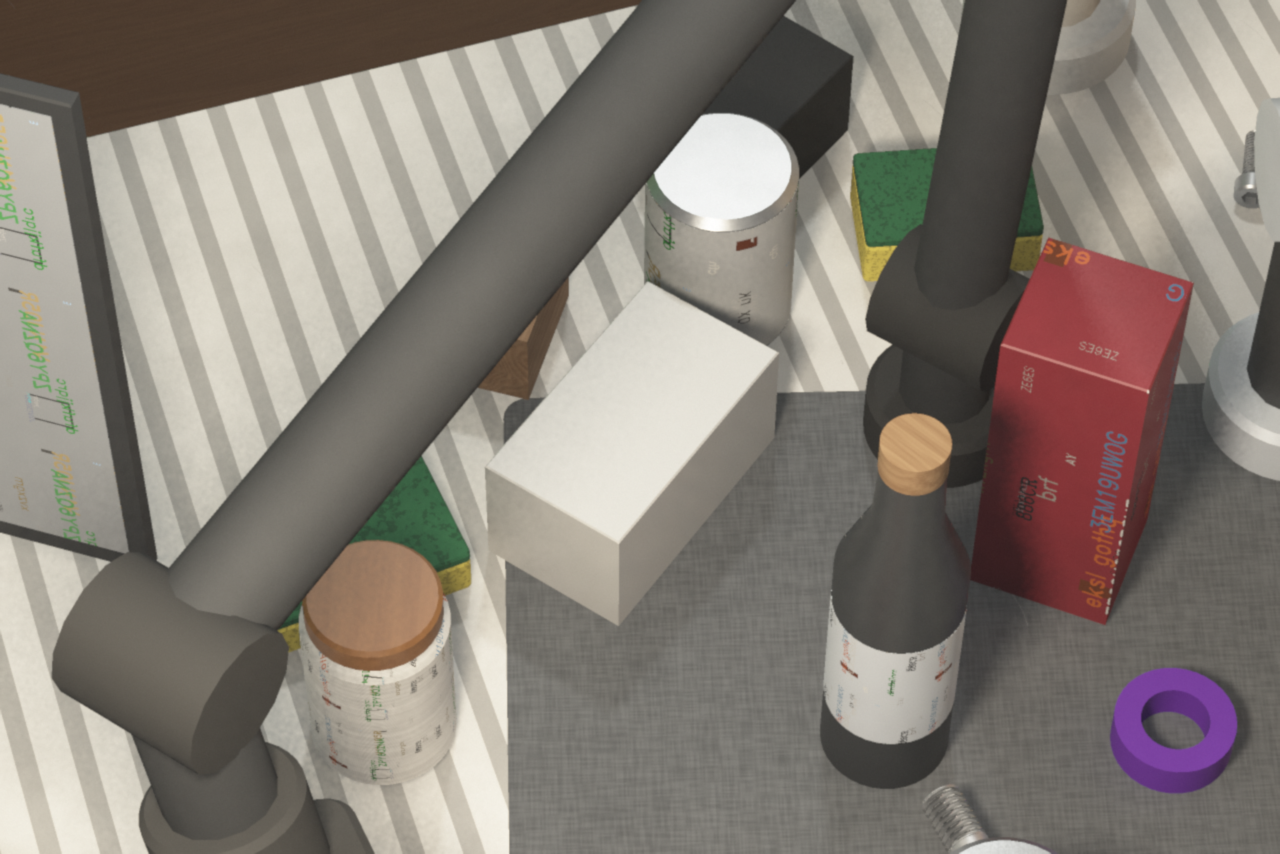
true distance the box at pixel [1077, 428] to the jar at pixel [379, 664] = 0.3 metres
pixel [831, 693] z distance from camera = 1.7 metres
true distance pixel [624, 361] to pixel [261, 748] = 0.5 metres
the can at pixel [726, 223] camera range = 1.8 metres
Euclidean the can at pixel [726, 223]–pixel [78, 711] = 0.4 metres
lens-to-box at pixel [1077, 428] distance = 1.7 metres
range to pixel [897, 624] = 1.7 metres
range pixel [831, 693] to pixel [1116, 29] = 0.5 metres
